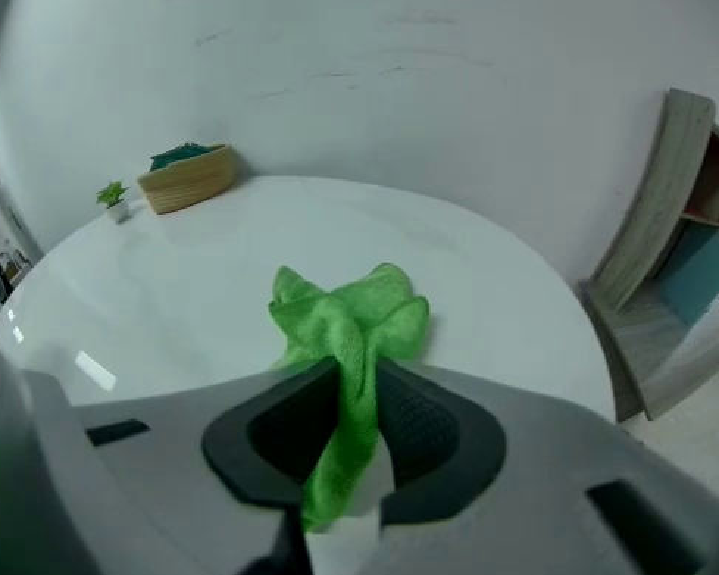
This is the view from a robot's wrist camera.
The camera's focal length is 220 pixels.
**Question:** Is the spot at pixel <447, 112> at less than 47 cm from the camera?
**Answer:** Yes.

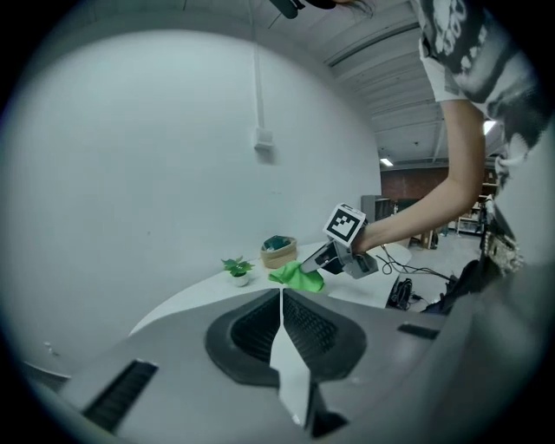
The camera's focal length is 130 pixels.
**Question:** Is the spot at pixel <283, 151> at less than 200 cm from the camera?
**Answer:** Yes.

